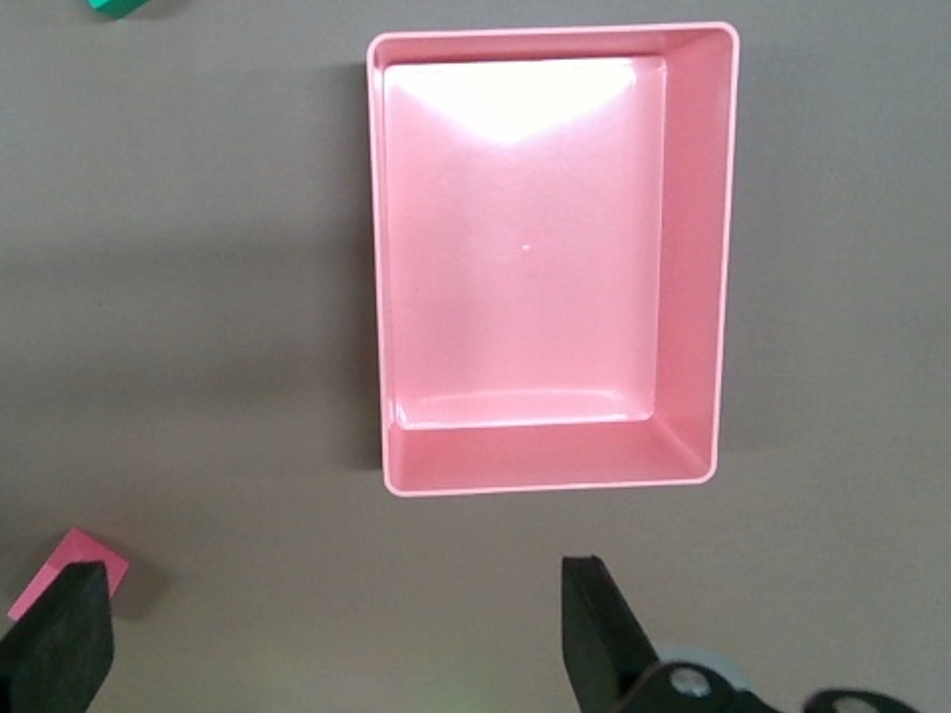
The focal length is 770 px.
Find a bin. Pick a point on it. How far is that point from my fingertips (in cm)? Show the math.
Where the fingertips would meet: at (336, 569), depth ≈ 16.4 cm
Bin: at (704, 248), depth ≈ 54.9 cm
Forward = object depth - fingertip depth = 54.9 - 16.4 = 38.5 cm
Right of the fingertips ≈ 23.9 cm
Down from the fingertips ≈ -9.0 cm
Straight-line distance = sqrt(forward^2 + right^2 + down^2) = sqrt(38.5^2 + 23.9^2 + (-9.0)^2) = 46.2 cm
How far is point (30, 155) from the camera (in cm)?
60.1
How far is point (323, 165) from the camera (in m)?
0.604
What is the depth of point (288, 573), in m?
0.679
